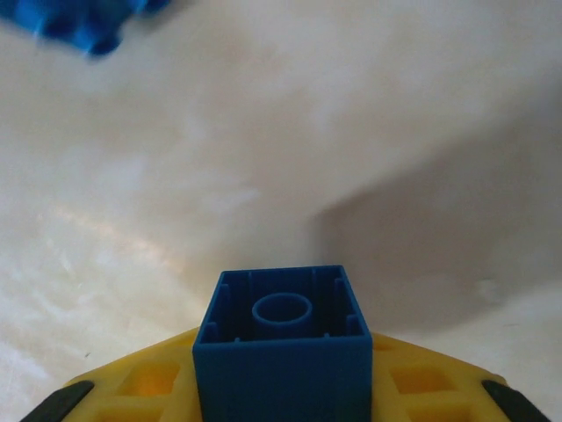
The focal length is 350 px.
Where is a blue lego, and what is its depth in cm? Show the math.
Pixel: (284, 345)
Edge pixels: (194, 343), (371, 343)
Apparent size = 371 - 194 = 177 px
True size ≈ 3.3 cm
Distance = focal length * true size / apparent size = 350 * 3.3 / 177 = 6.5 cm
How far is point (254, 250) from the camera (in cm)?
9.8
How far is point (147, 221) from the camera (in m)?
0.10
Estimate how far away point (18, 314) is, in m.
0.10
